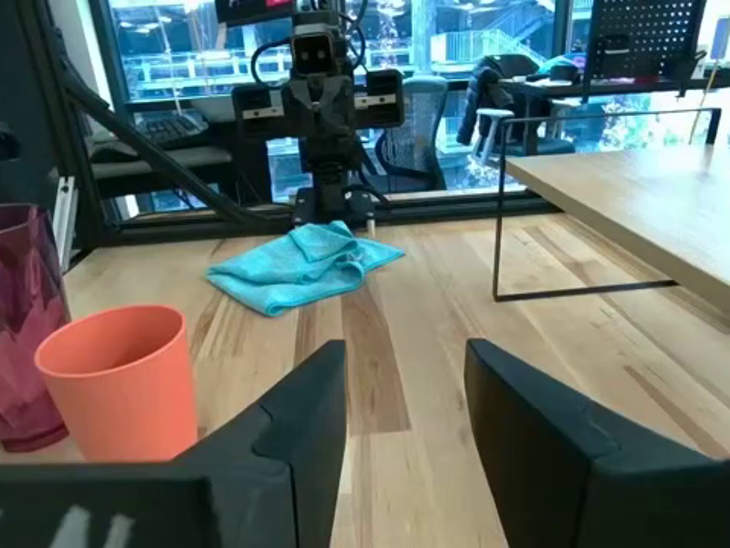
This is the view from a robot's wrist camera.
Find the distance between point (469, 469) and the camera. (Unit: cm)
31.4 cm

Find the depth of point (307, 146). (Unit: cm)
69.1 cm

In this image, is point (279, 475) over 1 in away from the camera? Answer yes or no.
yes

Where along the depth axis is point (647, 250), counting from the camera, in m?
0.257 m

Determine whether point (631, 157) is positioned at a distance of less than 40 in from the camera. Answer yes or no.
yes

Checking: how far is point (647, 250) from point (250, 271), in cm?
43.8 cm

